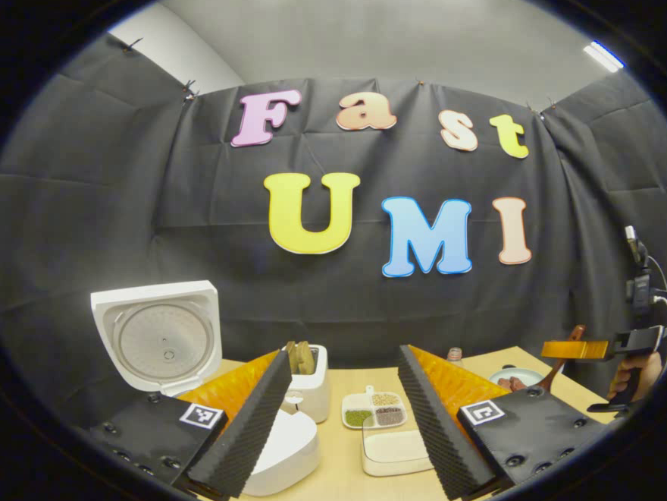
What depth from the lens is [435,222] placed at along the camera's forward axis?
0.839 m

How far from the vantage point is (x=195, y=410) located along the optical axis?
0.063 meters

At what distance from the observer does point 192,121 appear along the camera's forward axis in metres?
0.895

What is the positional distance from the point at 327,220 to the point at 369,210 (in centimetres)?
16.0

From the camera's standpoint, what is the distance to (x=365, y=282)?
0.862 m

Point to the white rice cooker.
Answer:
(289,449)

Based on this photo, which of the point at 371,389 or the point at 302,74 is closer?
the point at 371,389

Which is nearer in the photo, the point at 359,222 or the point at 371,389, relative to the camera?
the point at 371,389

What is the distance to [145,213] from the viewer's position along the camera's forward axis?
2.560 ft

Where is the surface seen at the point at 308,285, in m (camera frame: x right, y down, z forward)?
(-0.093, 0.146, 0.872)

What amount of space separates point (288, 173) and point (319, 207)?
197mm

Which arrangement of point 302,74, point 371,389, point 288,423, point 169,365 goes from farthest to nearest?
point 302,74, point 371,389, point 169,365, point 288,423

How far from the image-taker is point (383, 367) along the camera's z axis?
2.813 feet

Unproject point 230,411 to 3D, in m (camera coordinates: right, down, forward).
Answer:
(-0.044, 0.077, 0.074)

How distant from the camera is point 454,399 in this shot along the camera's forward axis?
0.250ft

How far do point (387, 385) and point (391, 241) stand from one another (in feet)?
1.888

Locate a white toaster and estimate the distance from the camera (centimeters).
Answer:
(308, 384), 48.0 centimeters

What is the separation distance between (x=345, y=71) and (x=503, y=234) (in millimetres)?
2359

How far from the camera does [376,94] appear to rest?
86.7 cm
